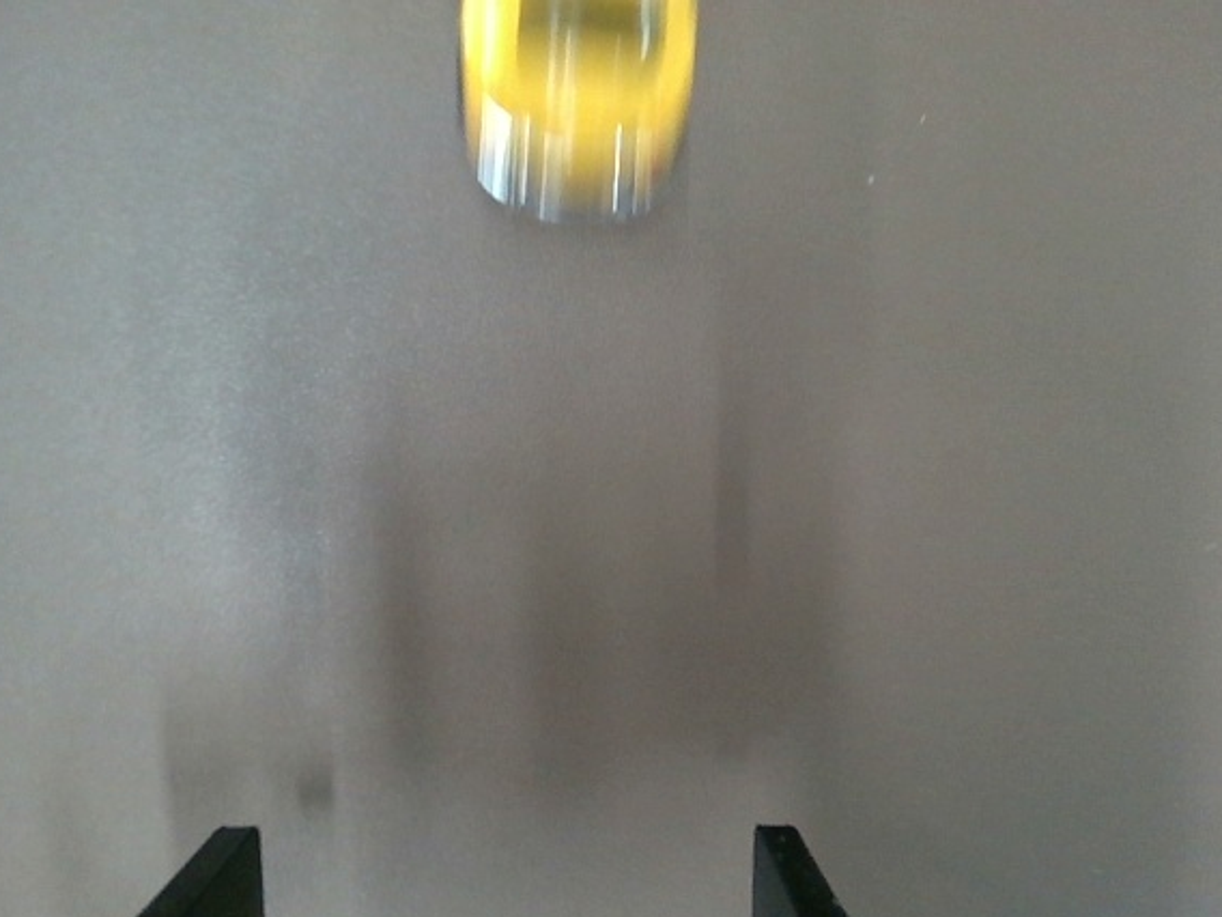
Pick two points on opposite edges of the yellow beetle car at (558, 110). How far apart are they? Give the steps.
Actual span ≈ 4.6 cm
Edge pixels: (463, 110), (687, 110)
Span in pixels = 687 - 463 = 224 px
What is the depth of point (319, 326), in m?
0.17
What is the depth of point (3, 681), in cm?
16.7
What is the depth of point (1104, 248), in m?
0.20
